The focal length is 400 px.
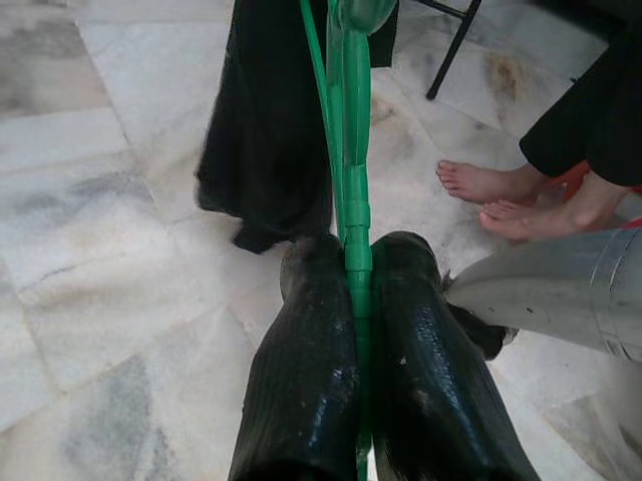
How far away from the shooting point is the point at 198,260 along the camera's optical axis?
76.7 cm

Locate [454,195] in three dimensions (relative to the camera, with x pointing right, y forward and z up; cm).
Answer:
(30.8, 92.1, 11.6)

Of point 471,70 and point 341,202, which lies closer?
point 341,202

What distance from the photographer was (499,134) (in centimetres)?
100.5

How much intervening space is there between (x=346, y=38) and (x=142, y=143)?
33.45 inches

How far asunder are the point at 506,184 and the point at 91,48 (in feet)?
3.172

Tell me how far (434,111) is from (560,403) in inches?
28.04

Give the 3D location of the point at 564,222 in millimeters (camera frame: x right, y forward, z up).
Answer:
(468, 764, 45)

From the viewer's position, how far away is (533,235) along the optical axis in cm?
78.0

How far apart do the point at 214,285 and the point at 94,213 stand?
26.7cm

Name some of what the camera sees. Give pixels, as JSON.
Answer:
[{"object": "green hanger", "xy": [346, 130]}]

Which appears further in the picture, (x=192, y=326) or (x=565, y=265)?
(x=192, y=326)

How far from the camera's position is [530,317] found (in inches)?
13.05

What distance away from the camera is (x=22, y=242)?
2.341ft

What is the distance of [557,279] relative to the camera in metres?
0.297

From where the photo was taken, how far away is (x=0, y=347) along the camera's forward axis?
2.143ft

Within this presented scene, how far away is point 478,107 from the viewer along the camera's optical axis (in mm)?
1018

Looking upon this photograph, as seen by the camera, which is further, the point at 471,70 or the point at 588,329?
the point at 471,70
